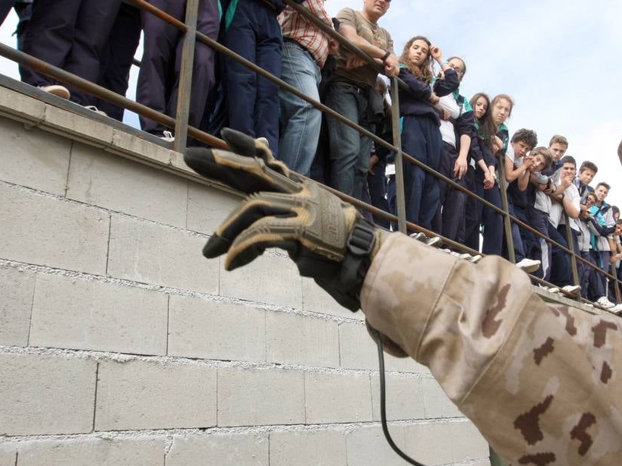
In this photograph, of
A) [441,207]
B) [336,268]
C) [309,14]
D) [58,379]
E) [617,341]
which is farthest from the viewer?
[441,207]

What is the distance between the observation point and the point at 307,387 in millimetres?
2797

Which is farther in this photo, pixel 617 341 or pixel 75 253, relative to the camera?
pixel 75 253

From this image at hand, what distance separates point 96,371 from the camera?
6.93ft

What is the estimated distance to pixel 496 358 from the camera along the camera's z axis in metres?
0.75

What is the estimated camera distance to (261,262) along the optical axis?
9.16ft

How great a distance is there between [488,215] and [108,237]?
409cm

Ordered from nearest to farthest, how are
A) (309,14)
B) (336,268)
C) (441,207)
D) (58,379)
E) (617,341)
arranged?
(617,341), (336,268), (58,379), (309,14), (441,207)

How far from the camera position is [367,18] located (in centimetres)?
447

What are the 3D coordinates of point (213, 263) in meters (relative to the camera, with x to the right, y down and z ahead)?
(-0.38, 0.12, 2.55)

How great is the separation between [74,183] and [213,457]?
1093 mm

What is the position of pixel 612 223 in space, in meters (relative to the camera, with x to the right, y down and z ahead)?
(4.37, -0.14, 8.68)

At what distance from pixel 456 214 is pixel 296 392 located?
2.83 metres

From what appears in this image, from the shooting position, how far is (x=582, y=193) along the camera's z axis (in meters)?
7.86

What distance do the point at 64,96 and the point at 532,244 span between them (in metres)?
5.33

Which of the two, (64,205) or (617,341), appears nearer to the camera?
(617,341)

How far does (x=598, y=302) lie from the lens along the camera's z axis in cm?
734

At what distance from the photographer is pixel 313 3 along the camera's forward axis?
12.2 feet

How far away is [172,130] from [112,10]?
556mm

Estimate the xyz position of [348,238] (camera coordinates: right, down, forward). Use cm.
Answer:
(6, 1, 92)

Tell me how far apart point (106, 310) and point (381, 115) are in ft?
9.20

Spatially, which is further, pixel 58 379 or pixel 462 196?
pixel 462 196

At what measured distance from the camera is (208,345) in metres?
2.46
